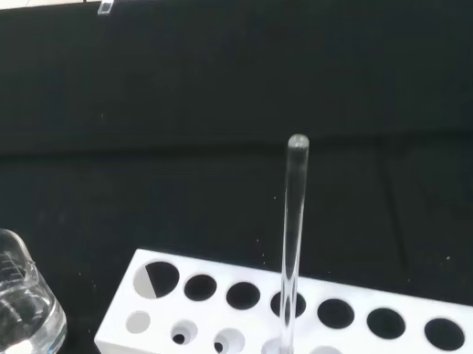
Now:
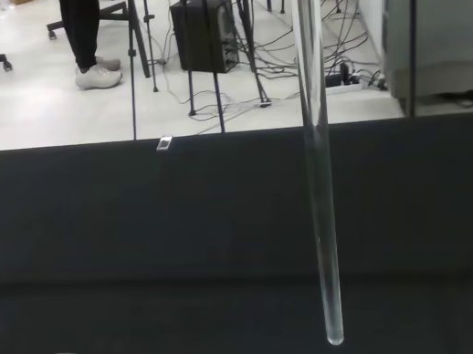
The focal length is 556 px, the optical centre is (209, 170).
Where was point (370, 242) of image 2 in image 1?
[315, 109]
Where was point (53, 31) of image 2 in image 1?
out of view
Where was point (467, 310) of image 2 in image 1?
[404, 174]
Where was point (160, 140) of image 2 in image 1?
[101, 3]
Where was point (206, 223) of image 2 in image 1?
[150, 93]
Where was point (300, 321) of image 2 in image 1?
[241, 189]
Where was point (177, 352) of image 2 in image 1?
[119, 223]
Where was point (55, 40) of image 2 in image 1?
out of view
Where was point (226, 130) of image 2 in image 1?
out of view
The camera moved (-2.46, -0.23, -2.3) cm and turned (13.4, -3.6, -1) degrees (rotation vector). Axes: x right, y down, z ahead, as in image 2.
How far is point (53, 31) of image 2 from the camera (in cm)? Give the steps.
In image 1: out of view, so can't triangulate
Estimated depth ≈ 421.0 cm
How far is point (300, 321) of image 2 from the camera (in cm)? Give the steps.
In image 1: (241, 189)
Lens distortion: small
With the camera's turn undone = (241, 189) rotated by (-13.4, 3.6, 1) degrees = (277, 324)
Parallax in x = 277 - 300 = -23 px
Pixels from centre = 277 - 209 = 68 px
Depth = (focal length · move right - pixels from centre · move ahead) / parallax = (556 · (-2.46) - 68 · (-2.3)) / (-23) = (-1367.76 - (-156.4)) / (-23) = -1211.36 / (-23) = 52.7 cm
